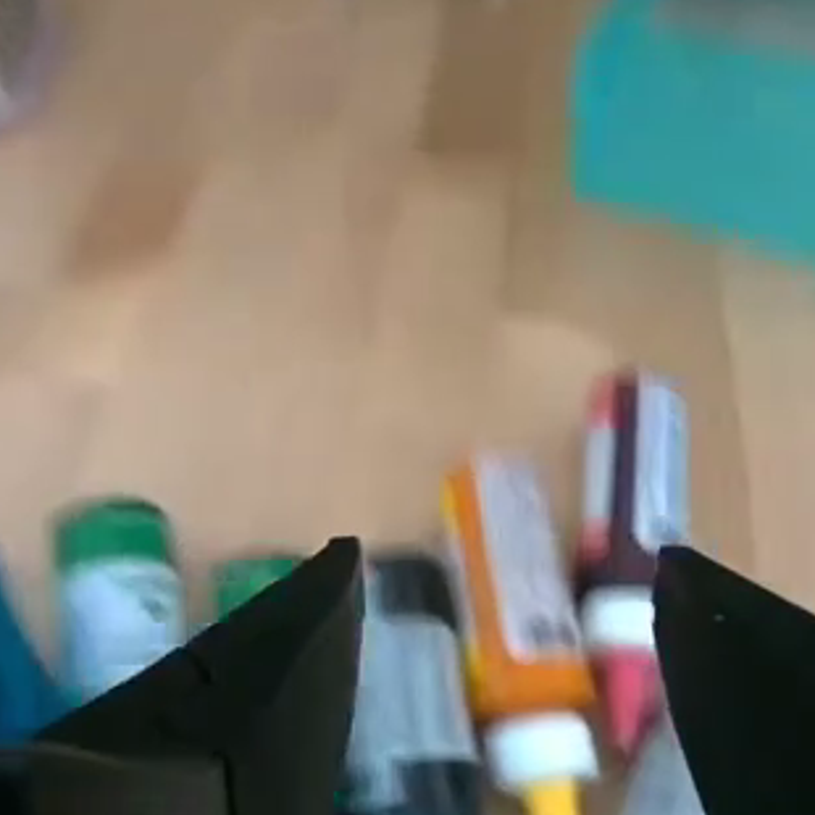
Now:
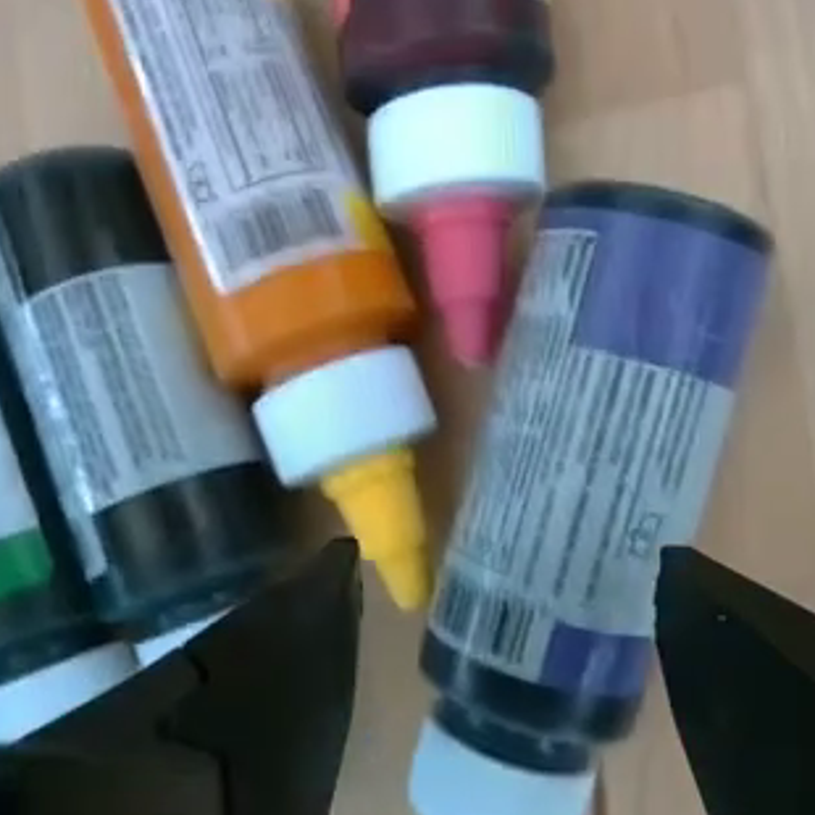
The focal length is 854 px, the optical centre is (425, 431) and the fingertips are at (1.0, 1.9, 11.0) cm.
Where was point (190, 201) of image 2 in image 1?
[503, 605]
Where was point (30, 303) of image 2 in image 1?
[391, 630]
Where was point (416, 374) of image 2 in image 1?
[590, 742]
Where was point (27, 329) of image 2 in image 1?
[383, 643]
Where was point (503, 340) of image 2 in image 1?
[644, 742]
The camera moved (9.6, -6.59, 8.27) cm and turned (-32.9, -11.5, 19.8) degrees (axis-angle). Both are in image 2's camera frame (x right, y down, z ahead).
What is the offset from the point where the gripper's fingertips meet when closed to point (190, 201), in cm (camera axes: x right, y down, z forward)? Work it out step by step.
Same point in image 1: (503, 605)
Lens distortion: small
Corrected for the turn = (503, 605) rotated by (32.9, 11.5, -19.8) degrees = (663, 26)
Parallax in x = 663 - 190 = 473 px
Pixels from centre = 663 - 425 = 238 px
Depth = (focal length * move right - pixels from centre * move ahead) / parallax = (854 * 9.6 - 238 * 8.27) / 473 = (8198.4 - 1968.26) / 473 = 6230.14 / 473 = 13.2 cm
Right of the camera = (x - centre x) * depth / focal length = (190 - 425) * 13.2 / 854 = -3.6 cm
Down from the camera = (y - centre y) * depth / focal length = (201 - 431) * 13.2 / 854 = -3.6 cm
From the fingertips = (right, down, depth) - fingertips = (-3.6, -3.6, 13.2) - (1.0, 1.9, 11.0) = (-4.6, -5.5, 2.2) cm
Between the fingers? no
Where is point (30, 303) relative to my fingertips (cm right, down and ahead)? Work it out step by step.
Same point in image 1: (391, 630)
Lens distortion: small
Corrected for the turn = (391, 630) rotated by (32.9, 11.5, -19.8) degrees = (551, 99)
Parallax in x = 551 - 30 = 521 px
Pixels from centre = 551 - 425 = 126 px
Depth = (focal length * move right - pixels from centre * move ahead) / parallax = (854 * 9.6 - 126 * 8.27) / 521 = (8198.4 - 1042.02) / 521 = 7156.38 / 521 = 13.7 cm
Right of the camera = (x - centre x) * depth / focal length = (30 - 425) * 13.7 / 854 = -6.3 cm
Down from the camera = (y - centre y) * depth / focal length = (303 - 431) * 13.7 / 854 = -2.1 cm
From the fingertips = (right, down, depth) - fingertips = (-6.3, -2.1, 13.7) - (1.0, 1.9, 11.0) = (-7.3, -4.0, 2.7) cm
Between the fingers? no
